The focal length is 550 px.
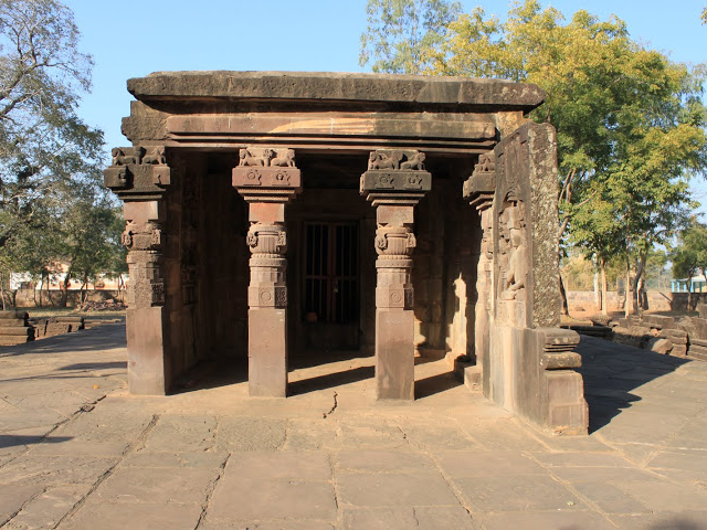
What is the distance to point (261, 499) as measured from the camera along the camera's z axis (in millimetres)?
3677

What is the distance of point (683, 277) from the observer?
121ft

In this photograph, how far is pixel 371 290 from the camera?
9.79m

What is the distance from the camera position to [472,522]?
3.38 meters

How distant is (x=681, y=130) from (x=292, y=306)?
16214mm

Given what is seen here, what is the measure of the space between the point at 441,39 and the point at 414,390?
2205 centimetres

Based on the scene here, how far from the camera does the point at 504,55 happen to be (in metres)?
20.0

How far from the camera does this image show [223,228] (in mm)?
9318

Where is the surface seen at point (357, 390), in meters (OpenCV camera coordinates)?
(0.05, 1.59, 6.91)

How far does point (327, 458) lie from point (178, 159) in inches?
173

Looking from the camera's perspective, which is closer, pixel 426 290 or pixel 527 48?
pixel 426 290

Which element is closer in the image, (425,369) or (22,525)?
(22,525)

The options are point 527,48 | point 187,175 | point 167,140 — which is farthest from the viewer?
point 527,48

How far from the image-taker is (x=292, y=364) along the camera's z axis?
865cm

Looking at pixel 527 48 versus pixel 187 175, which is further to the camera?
pixel 527 48

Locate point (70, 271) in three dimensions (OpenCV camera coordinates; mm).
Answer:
(-15567, 335, 29889)

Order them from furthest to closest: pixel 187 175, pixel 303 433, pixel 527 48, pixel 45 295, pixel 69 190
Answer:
1. pixel 45 295
2. pixel 69 190
3. pixel 527 48
4. pixel 187 175
5. pixel 303 433

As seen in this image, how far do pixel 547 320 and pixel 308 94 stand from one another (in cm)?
354

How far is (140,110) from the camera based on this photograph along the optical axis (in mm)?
6386

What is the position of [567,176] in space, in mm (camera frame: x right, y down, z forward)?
(8091, -3366, 20755)

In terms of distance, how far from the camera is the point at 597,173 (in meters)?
20.6

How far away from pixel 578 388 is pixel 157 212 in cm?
489

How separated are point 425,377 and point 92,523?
17.4 feet
